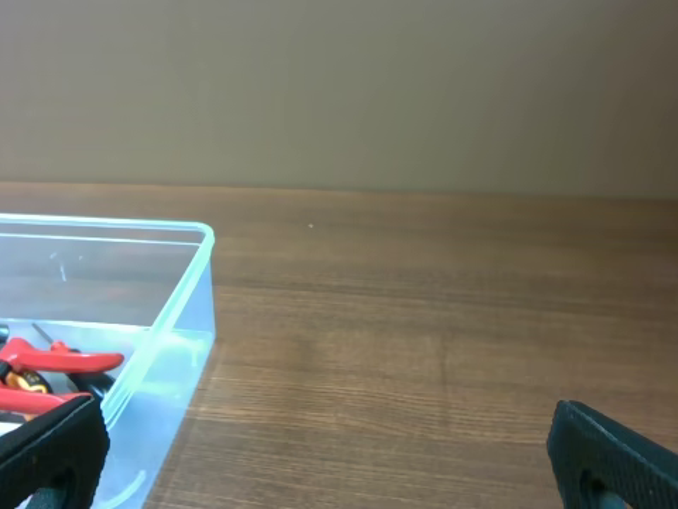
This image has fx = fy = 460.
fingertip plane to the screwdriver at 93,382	0.163 m
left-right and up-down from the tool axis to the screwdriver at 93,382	0.155 m to the left / 0.130 m down
